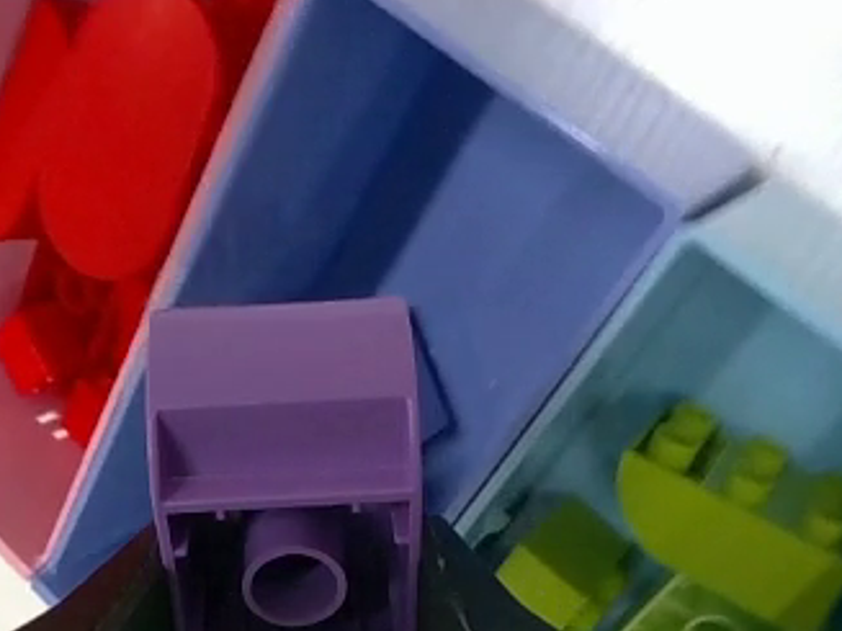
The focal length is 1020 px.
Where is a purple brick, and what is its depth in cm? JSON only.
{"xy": [279, 405], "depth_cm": 11.4}
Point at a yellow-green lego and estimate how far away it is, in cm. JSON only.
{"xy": [722, 508], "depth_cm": 19.8}
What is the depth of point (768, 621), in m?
0.209
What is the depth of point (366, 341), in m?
0.118
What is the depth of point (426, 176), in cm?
24.2
